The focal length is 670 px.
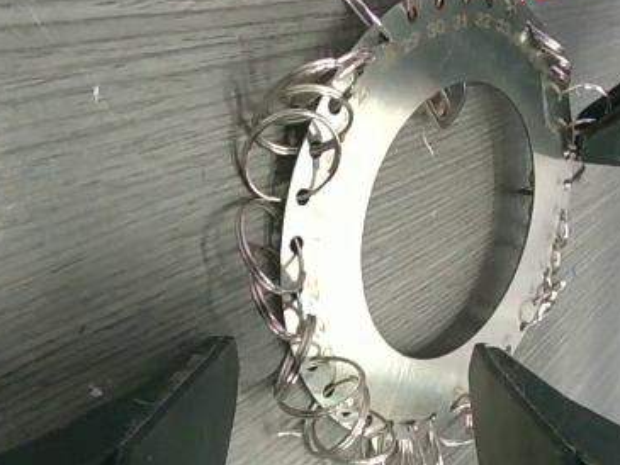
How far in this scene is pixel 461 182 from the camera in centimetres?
22.2

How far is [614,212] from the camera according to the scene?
345 mm

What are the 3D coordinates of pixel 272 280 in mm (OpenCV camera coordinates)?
(-9, 12, 161)

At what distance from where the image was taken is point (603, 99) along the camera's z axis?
0.23m

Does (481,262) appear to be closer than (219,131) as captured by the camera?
No

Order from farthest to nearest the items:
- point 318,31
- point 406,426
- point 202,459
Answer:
1. point 406,426
2. point 318,31
3. point 202,459

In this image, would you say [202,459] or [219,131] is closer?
[202,459]

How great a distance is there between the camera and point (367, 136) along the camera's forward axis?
0.17 metres

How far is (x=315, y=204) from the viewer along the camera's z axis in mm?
161

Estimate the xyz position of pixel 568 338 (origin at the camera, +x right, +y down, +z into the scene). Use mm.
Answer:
(129, 53, 321)

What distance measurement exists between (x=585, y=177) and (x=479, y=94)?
0.12 m

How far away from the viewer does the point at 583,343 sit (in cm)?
34.0

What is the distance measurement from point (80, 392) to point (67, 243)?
0.03m

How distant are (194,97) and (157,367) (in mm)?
56

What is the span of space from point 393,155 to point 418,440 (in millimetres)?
90

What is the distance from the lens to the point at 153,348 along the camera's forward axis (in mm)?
139

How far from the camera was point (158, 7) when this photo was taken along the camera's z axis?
0.13 meters

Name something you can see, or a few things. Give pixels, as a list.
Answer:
- keyring [333, 226]
